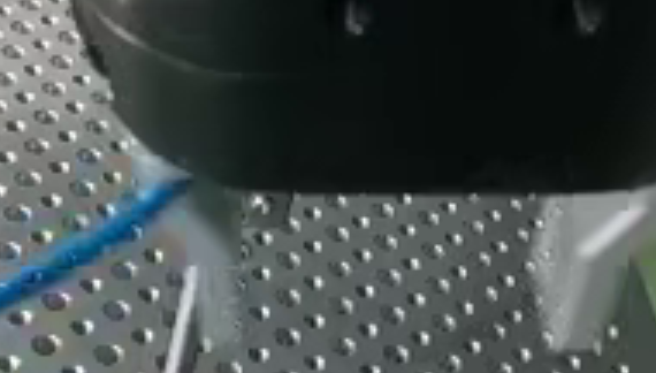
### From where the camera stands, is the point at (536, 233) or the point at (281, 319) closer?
Looking at the point at (536, 233) and the point at (281, 319), what sits nearer the lens is the point at (281, 319).

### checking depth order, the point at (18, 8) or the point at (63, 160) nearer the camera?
In the depth comparison of the point at (18, 8) and the point at (63, 160), the closer one is the point at (63, 160).

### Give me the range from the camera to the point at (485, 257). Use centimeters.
The point at (485, 257) appears at a camera distance of 42.8 centimeters.

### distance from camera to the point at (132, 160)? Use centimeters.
The picture puts the point at (132, 160) at a depth of 41.9 centimeters.

